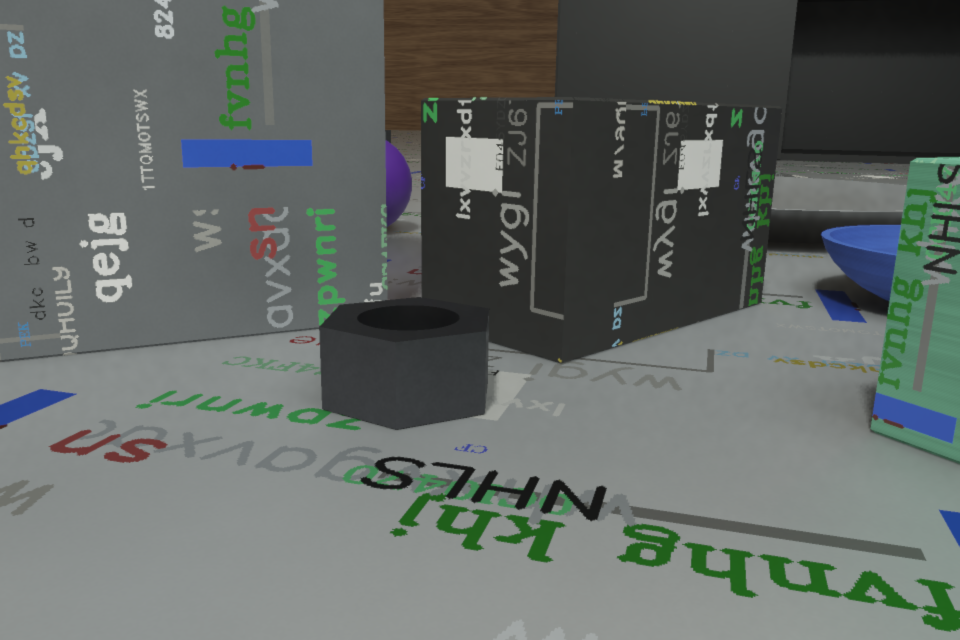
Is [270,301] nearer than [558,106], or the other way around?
[558,106]

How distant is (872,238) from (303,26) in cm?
25.2

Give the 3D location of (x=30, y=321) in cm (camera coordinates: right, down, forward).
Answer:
(-12.4, 0.0, 21.9)

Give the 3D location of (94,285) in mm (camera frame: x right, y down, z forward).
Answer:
(-109, -10, 224)

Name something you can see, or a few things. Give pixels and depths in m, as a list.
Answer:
- box (594, 215): 0.222 m

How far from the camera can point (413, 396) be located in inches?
6.91

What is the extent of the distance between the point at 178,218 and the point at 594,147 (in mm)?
121

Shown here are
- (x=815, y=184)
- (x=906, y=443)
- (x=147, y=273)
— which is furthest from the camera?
(x=815, y=184)

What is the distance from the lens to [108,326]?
228mm

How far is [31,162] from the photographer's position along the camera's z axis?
0.210 meters

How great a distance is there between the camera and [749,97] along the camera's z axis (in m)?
1.403

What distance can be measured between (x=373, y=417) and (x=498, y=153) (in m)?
0.091

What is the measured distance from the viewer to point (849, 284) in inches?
13.48

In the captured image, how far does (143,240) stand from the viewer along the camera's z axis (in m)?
0.227

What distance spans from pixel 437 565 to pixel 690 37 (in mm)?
1444

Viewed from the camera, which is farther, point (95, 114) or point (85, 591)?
point (95, 114)

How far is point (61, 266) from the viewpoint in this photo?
21.9 cm

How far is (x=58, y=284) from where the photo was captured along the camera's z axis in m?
0.220
